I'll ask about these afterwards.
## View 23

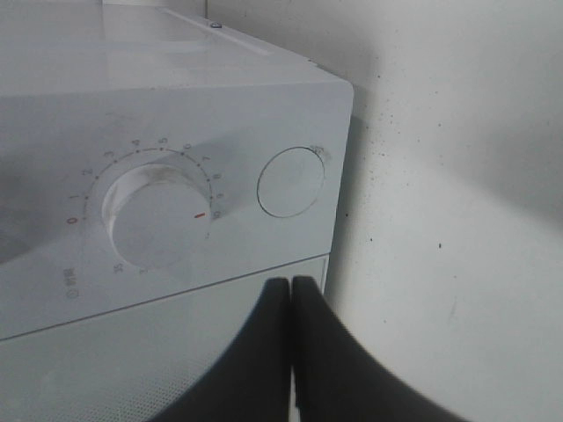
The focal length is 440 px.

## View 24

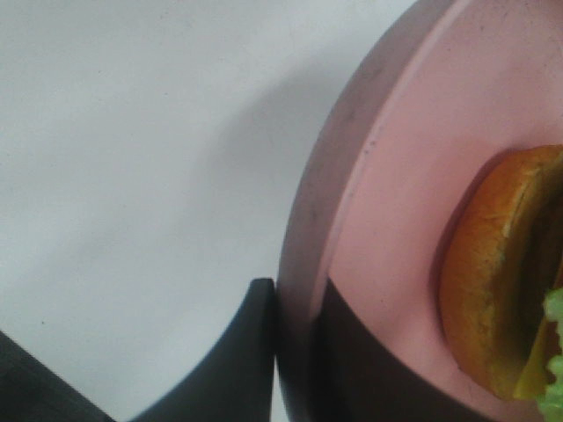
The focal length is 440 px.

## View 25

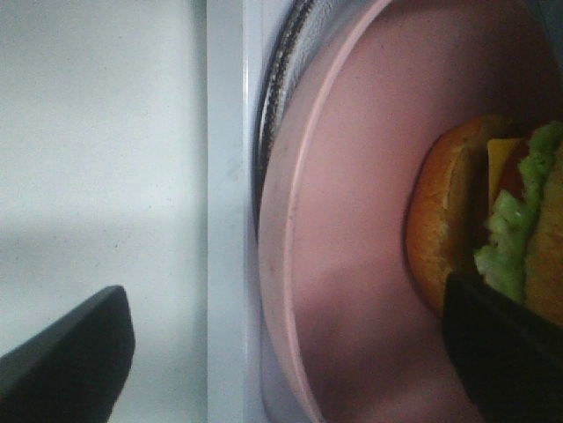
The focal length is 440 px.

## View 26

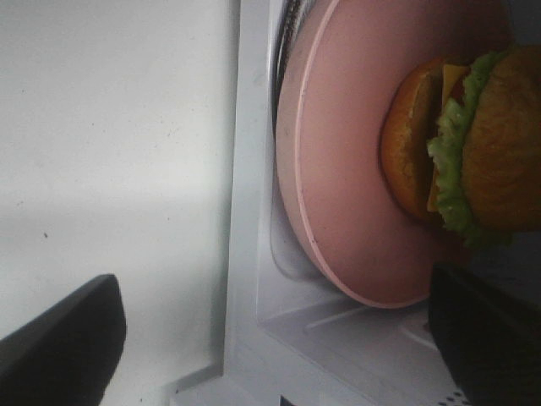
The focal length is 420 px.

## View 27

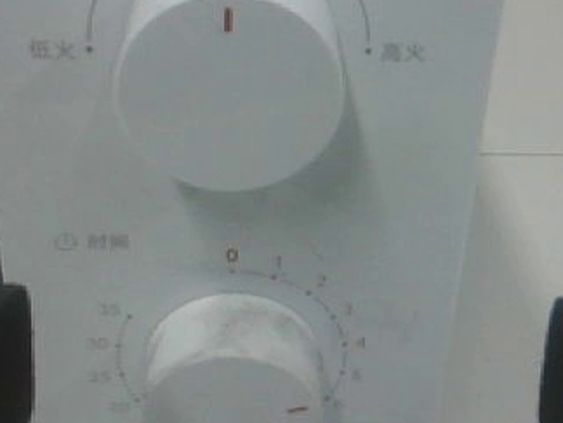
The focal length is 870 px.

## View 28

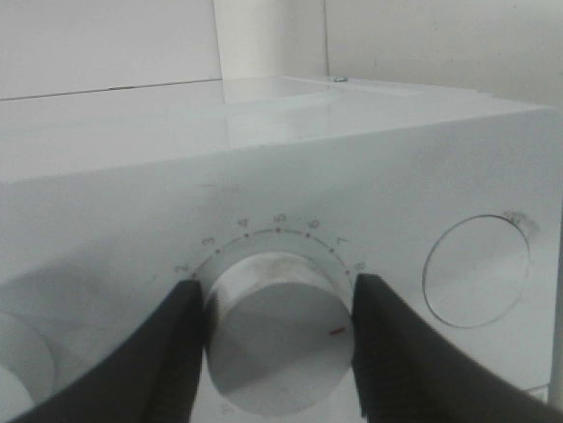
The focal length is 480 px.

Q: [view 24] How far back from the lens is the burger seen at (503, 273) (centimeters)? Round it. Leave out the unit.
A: 15
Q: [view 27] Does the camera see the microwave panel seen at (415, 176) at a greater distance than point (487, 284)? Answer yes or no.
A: No.
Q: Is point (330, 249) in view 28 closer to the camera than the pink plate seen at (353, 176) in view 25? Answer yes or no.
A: Yes.
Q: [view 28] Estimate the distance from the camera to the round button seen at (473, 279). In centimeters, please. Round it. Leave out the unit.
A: 14
